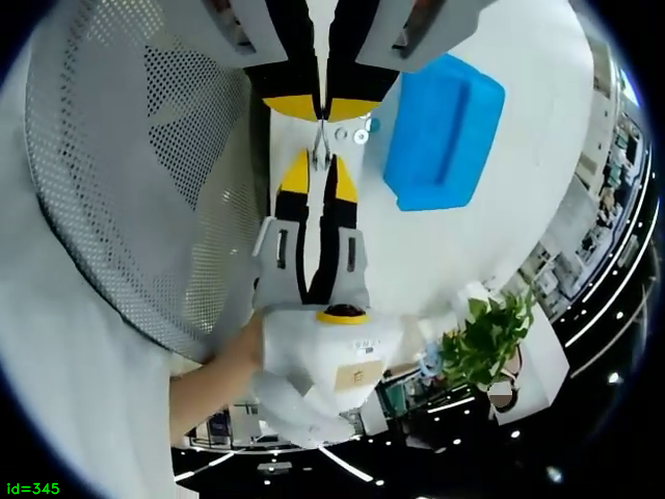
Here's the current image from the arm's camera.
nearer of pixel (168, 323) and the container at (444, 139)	pixel (168, 323)
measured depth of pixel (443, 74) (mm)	174
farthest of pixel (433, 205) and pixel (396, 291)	pixel (396, 291)
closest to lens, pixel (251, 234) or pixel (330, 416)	pixel (330, 416)
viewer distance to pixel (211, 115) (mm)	151
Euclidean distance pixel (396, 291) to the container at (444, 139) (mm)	344
